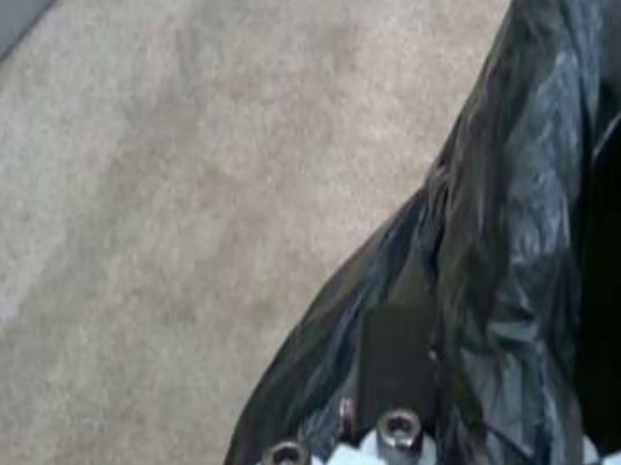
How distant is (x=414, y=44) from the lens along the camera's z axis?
668mm

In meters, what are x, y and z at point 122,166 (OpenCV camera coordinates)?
(-0.164, -0.043, 0.540)

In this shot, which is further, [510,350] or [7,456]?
[7,456]

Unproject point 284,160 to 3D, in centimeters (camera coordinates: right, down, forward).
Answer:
(-2.2, -5.1, 56.1)

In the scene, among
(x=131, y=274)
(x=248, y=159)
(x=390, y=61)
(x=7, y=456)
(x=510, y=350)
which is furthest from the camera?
(x=390, y=61)

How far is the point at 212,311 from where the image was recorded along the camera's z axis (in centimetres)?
47.4

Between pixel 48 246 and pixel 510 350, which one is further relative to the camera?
pixel 48 246

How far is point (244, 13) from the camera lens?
0.66 m

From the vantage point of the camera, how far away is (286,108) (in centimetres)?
59.4

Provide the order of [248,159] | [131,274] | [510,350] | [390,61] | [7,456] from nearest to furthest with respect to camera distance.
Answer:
[510,350]
[7,456]
[131,274]
[248,159]
[390,61]

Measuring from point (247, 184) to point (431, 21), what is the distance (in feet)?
0.98

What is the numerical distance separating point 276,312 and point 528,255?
15.69 inches

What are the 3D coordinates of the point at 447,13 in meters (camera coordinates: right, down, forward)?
(0.171, -0.203, 0.707)

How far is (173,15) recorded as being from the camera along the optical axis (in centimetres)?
64.5

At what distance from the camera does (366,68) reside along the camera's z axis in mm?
638

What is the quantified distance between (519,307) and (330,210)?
45.2cm

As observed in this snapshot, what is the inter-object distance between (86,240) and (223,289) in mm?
116

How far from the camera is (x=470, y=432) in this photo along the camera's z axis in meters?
0.08

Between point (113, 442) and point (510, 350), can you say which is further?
point (113, 442)

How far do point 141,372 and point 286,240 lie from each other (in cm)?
14.6

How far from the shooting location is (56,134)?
0.55 m

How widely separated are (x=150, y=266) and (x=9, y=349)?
109 mm

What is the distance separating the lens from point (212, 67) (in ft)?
2.01
